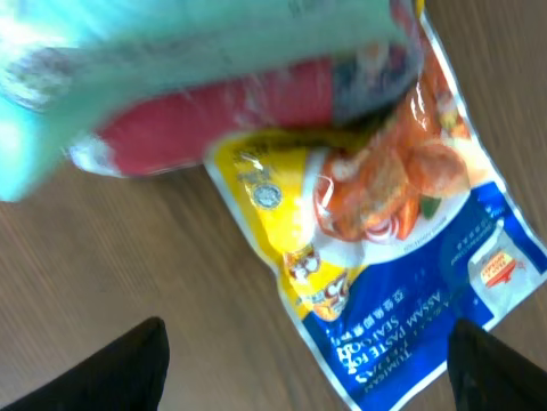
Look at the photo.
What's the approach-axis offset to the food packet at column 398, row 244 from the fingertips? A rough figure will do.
0.08 meters

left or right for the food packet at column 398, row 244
Right

